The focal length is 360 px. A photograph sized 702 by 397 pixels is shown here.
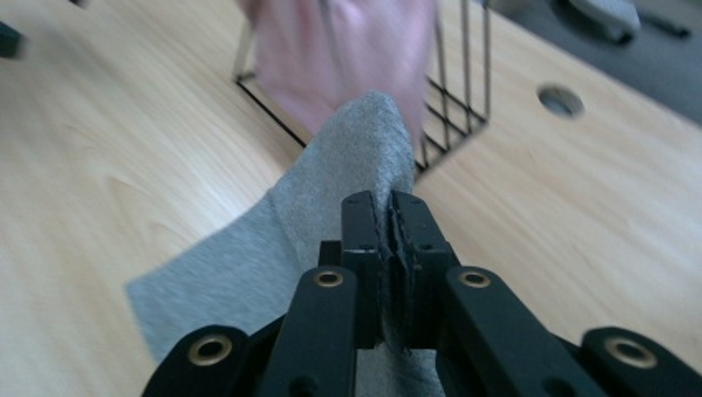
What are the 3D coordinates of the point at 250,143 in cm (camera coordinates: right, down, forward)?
(-8.5, -4.8, 30.8)

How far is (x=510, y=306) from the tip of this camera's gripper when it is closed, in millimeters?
54

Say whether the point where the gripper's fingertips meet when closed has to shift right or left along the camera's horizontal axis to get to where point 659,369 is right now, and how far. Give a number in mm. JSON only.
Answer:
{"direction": "right", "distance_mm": 35}

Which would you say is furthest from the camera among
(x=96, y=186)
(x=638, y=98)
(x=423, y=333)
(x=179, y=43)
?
(x=638, y=98)

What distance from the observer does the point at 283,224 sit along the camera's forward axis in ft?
0.84

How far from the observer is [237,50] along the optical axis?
0.37 metres

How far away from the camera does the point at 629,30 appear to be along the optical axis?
4.755 feet

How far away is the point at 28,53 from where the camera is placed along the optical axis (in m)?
0.34

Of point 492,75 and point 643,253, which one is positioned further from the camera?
point 492,75

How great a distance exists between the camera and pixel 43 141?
288 millimetres

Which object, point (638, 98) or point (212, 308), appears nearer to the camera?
point (212, 308)

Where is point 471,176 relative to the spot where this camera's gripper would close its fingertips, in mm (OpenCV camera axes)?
(97, -28, 200)

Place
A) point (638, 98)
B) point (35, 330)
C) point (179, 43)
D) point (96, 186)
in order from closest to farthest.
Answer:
point (35, 330) < point (96, 186) < point (179, 43) < point (638, 98)

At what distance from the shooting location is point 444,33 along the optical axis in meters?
0.42

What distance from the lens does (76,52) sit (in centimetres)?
34.7

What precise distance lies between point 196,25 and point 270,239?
0.903 ft

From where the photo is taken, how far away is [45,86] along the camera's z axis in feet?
1.05

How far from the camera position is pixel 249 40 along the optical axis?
1.252 ft

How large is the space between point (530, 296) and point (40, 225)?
1.156 ft

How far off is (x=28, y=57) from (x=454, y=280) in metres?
0.45

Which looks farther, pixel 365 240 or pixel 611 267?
pixel 611 267

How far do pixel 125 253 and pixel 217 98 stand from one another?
161 mm

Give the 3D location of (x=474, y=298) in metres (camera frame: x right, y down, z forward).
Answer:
(0.023, 0.018, 0.065)

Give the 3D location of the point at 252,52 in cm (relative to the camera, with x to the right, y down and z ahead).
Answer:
(-10.1, -15.3, 37.2)

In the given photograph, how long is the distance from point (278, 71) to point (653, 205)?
0.34 meters

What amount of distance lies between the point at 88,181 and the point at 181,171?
0.07 m

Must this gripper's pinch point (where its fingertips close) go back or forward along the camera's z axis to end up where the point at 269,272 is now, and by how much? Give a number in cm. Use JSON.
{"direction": "forward", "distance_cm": 13.3}
